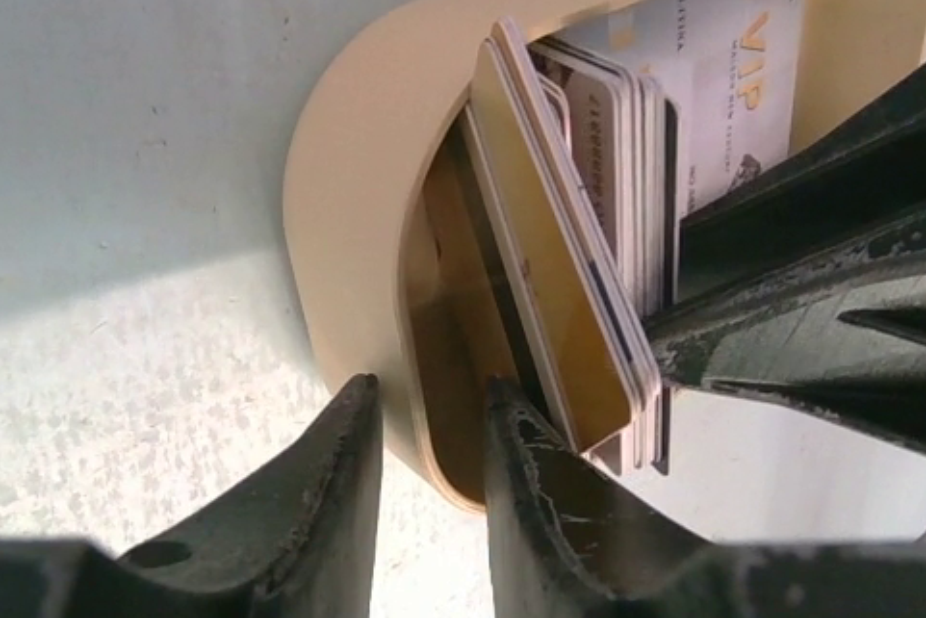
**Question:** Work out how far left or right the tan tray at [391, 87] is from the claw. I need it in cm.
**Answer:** 0.6 centimetres left.

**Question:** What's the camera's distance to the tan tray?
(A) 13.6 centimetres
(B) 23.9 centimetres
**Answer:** (A)

